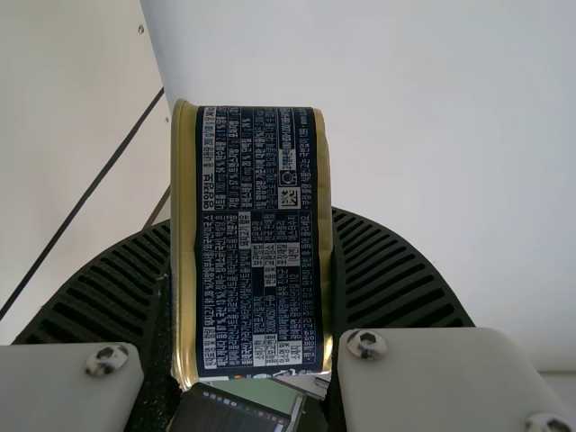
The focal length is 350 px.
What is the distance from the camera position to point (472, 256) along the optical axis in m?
0.867

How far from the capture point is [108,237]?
762 mm

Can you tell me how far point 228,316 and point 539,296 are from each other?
3.511ft

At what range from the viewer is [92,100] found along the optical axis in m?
0.575

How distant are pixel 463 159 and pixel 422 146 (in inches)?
3.19

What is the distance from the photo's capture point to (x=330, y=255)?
4.08 inches

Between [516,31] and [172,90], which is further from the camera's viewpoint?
[172,90]

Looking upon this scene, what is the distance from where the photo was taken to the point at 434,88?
23.53 inches

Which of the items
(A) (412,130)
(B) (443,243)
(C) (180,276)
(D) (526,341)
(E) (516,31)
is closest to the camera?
(C) (180,276)

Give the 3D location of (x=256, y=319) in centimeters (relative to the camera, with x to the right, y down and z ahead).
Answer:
(-0.9, 3.1, 10.0)

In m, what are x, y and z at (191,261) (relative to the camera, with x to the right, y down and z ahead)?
(-0.027, 0.014, 0.099)

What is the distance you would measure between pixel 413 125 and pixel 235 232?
63.0cm

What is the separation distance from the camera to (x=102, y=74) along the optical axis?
574 millimetres

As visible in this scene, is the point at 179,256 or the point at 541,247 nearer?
the point at 179,256

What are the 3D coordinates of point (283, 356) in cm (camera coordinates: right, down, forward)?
(-0.1, 4.2, 10.1)

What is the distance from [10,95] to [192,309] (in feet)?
1.641

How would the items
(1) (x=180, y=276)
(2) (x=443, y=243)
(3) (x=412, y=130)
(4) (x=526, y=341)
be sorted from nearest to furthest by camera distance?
1. (1) (x=180, y=276)
2. (3) (x=412, y=130)
3. (2) (x=443, y=243)
4. (4) (x=526, y=341)

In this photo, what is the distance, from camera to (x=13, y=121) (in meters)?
0.456

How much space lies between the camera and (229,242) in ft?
0.330

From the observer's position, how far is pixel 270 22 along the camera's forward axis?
1.923 feet

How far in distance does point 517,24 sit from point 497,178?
285 mm

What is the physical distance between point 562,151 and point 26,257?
915mm

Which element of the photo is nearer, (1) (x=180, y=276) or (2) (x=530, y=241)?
(1) (x=180, y=276)
